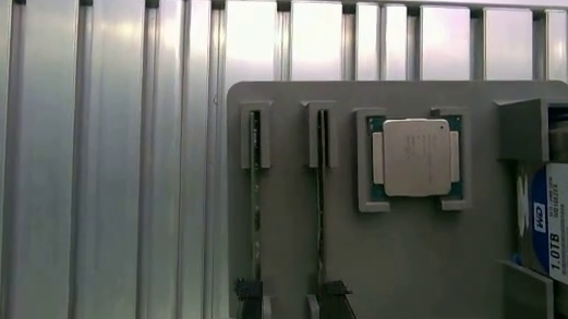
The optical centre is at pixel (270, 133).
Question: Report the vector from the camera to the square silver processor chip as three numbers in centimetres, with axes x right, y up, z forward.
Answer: (8.1, -0.6, 23.8)

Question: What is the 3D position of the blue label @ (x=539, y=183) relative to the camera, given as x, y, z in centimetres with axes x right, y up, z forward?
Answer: (14.3, -2.7, 22.7)

